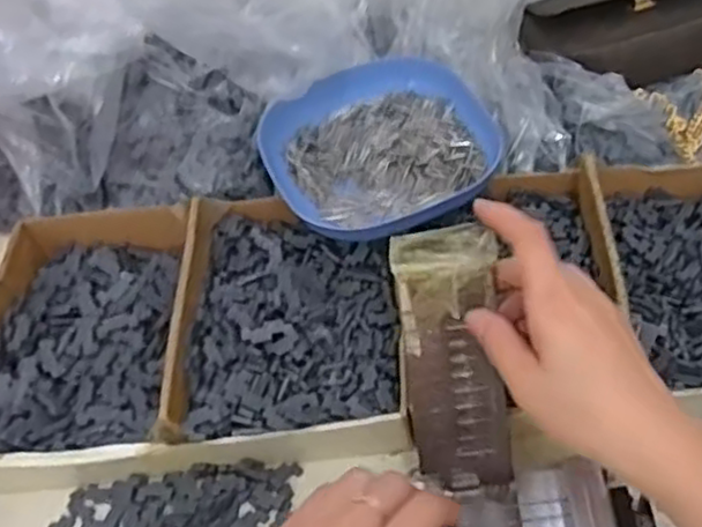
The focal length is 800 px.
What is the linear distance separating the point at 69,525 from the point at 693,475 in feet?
1.09

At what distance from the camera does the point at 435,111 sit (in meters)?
0.54

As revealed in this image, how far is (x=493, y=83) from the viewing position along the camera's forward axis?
1.811ft

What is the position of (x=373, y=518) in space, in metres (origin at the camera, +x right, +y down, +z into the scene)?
(0.011, 0.110, 0.354)

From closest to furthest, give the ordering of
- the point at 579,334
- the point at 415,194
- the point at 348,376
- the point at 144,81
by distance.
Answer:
the point at 579,334, the point at 348,376, the point at 415,194, the point at 144,81

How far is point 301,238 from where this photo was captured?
0.53m

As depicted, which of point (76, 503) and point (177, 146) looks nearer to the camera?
point (76, 503)

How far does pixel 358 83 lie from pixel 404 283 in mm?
203

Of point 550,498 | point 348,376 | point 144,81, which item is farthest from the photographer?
point 144,81

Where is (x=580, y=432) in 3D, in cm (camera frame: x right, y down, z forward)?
(9.7, 7.2, 32.9)

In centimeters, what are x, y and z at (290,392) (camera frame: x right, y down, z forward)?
(-3.1, 7.1, 45.9)

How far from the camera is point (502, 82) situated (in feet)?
1.80

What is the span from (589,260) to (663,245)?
0.186 feet

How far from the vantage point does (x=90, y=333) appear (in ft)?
1.72

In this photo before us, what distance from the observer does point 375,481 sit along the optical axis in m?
0.37

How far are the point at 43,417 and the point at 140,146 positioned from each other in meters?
0.19

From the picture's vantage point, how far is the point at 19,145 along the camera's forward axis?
589 mm

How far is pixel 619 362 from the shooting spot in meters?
0.33

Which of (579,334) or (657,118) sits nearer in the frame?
(579,334)

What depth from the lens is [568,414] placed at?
332mm

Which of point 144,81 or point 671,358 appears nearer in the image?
point 671,358

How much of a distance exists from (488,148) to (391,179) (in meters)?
0.07

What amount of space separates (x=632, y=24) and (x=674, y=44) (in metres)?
0.04
